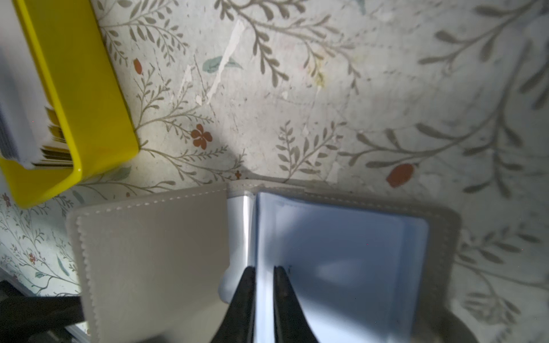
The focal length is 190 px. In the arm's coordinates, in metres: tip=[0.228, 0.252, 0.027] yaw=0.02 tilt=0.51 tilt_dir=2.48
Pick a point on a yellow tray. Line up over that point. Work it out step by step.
Yellow tray: at (60, 26)
Where the gripper would land: (265, 273)
Gap right in the image ~ -0.113 m
Gap up in the image ~ 0.120 m
Image right, in the arm's axes = (cos(yaw), sin(yaw)) = (cos(0.02), sin(0.02)) = (1.000, 0.020)
Image up, in the arm's axes = (-sin(yaw), cos(yaw)) = (-0.020, 1.000)
Move = gap right * image right + gap up * image up = -0.113 * (1.000, 0.020) + 0.120 * (-0.020, 1.000) = (-0.115, 0.118) m
Target = tip + move = (0.228, 0.252) + (-0.115, 0.118) = (0.113, 0.370) m
Length of the move = sqrt((-0.115)**2 + 0.118**2) = 0.165 m
Lined up to begin with (within 0.02 m)? 0.165 >= 0.02, so no
